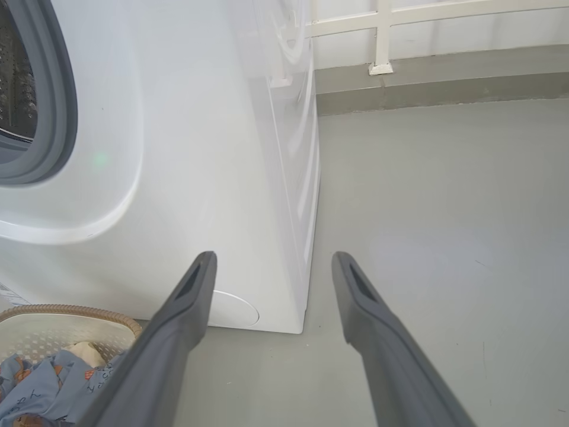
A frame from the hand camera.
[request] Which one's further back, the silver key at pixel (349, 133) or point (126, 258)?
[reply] not in view
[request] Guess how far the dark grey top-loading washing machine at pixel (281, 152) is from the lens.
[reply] no dark grey top-loading washing machine visible
